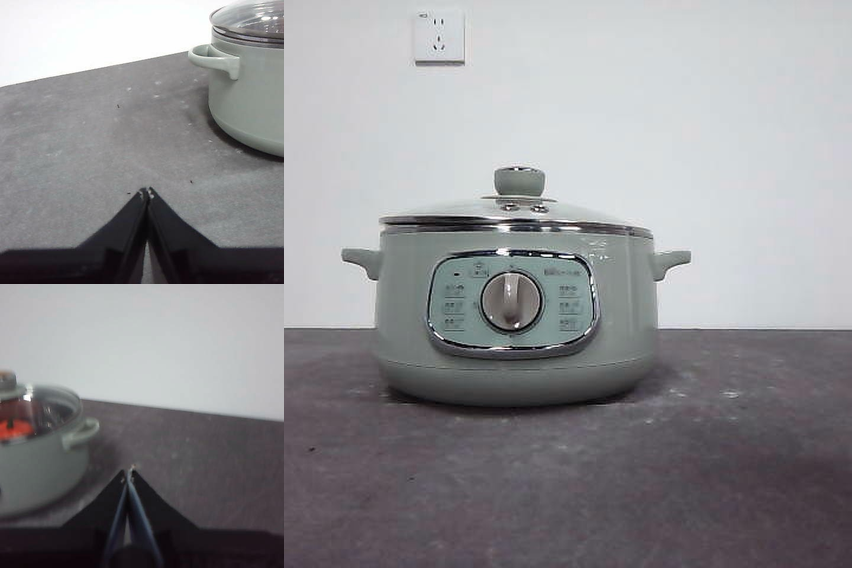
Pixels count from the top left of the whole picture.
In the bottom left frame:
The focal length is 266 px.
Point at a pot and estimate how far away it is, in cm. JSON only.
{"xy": [10, 467], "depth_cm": 34.1}
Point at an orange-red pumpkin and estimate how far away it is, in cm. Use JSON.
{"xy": [8, 430], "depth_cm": 43.3}
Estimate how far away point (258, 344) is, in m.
0.678
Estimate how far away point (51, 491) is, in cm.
38.5
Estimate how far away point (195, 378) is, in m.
0.767
